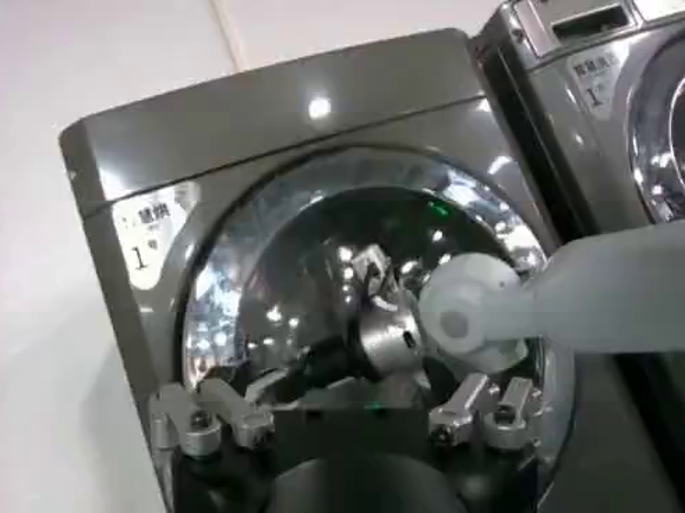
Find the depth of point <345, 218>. Approximately 65.4 cm
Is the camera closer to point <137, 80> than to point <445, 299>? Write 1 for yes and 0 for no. 0
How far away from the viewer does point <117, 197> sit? Approximately 59.5 cm
